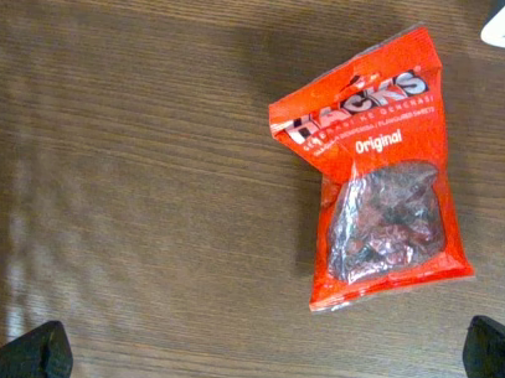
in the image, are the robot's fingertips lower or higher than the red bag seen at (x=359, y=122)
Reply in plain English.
In the image, the robot's fingertips appear lower than the red bag seen at (x=359, y=122).
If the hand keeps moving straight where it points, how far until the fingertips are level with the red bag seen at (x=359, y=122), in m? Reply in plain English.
The gripper's remaining advance to be level with the red bag seen at (x=359, y=122) is 0.145m.
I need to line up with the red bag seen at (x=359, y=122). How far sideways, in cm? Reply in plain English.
The off-center distance of the red bag seen at (x=359, y=122) from the gripper centerline is 4.9cm to the right.
